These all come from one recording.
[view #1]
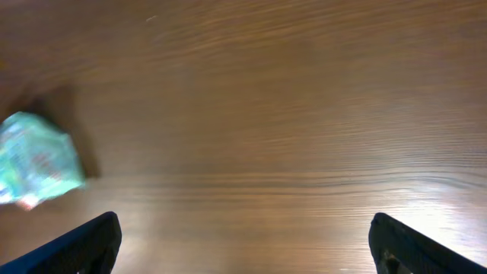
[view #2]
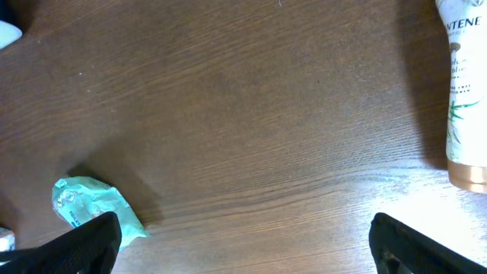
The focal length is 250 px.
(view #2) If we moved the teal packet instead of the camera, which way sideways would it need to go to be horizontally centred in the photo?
Right
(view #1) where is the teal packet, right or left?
Left
